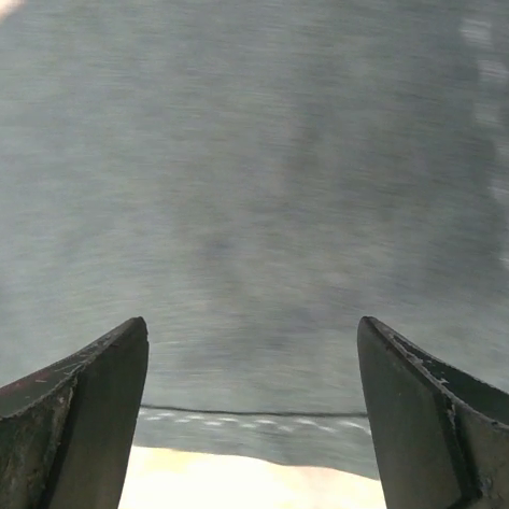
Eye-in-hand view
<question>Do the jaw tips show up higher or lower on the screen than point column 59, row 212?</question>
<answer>lower</answer>
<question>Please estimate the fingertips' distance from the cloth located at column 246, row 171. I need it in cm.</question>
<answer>7 centimetres</answer>
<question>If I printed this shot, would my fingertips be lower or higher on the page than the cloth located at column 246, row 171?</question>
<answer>lower</answer>
